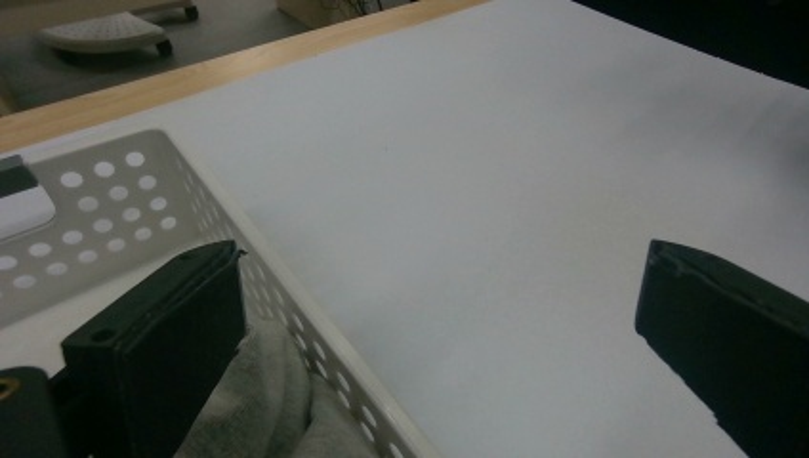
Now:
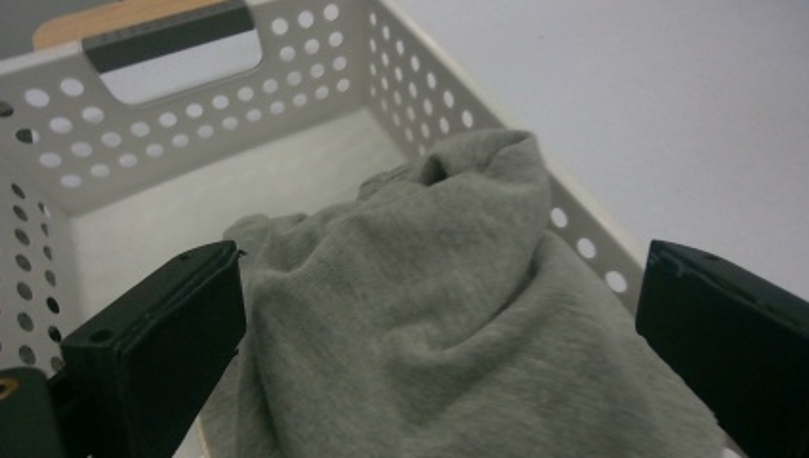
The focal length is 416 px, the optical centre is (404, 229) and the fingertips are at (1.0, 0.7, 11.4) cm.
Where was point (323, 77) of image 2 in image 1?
[140, 219]
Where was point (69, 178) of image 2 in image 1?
out of view
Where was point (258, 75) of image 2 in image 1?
[53, 229]
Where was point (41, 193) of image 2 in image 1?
out of view
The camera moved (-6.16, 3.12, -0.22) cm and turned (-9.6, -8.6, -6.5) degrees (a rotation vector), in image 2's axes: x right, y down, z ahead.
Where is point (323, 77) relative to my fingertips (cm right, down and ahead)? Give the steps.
Same point in image 1: (140, 219)
Lens distortion: small
With the camera's turn undone = (140, 219) rotated by (9.6, 8.6, 6.5) degrees = (222, 127)
Parallax in x = 222 - 323 = -101 px
Pixels from centre = 222 - 404 = -182 px
Depth = (focal length × move right - pixels from centre × move ahead) / parallax = (416 × (-6.16) - (-182) × (-0.22)) / (-101) = (-2562.56 - 40.04) / (-101) = -2602.6 / (-101) = 25.8 cm
Right of the camera = (x - centre x) × depth / focal length = (323 - 404) × 25.8 / 416 = -5.0 cm
Down from the camera = (y - centre y) × depth / focal length = (77 - 229) × 25.8 / 416 = -9.4 cm
From the fingertips = (right, down, depth) - fingertips = (-5.0, -9.4, 25.8) - (1.0, 0.7, 11.4) = (-6.0, -10.1, 14.4) cm
Would the fingertips close on that exact spot? no
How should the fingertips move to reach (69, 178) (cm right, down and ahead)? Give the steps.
Same point in image 1: out of view, so can't triangulate
Depth ≈ 22.3 cm
Right of the camera ≈ -18.2 cm
Down from the camera ≈ -2.8 cm
From the fingertips = (right, down, depth) - fingertips = (-18.2, -2.8, 22.3) - (1.0, 0.7, 11.4) = (-19.2, -3.5, 10.9) cm
Would the fingertips close on that exact spot? no
